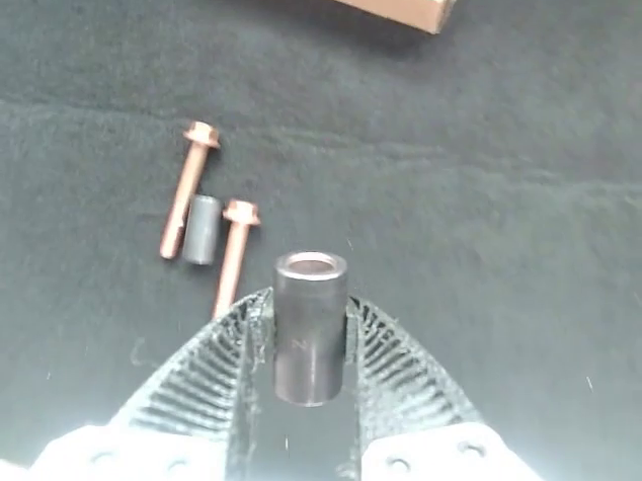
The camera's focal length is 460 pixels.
Input: Between the dark grey sleeve at pixel (310, 332) and the spot at pixel (93, 367), which is at greater depth?
Output: the spot at pixel (93, 367)
Input: Which is the closer of the two, the spot at pixel (210, 377) or the spot at pixel (379, 155)?
Output: Pretty sure it's the spot at pixel (210, 377).
Input: Please tell me the depth of the spot at pixel (455, 371) as seen from the camera.
Output: It's roughly 26 cm from the lens.
Input: Say how far the spot at pixel (379, 155) is from the dark grey sleeve at pixel (310, 332).
Output: Close to 16 cm.
Input: Tell me if the spot at pixel (385, 229) is nearer to the camera than 30 cm. Reply YES or NO.
Output: YES
Input: Checking: how far is the spot at pixel (455, 371) from the spot at pixel (210, 377)?
Output: About 19 cm apart.
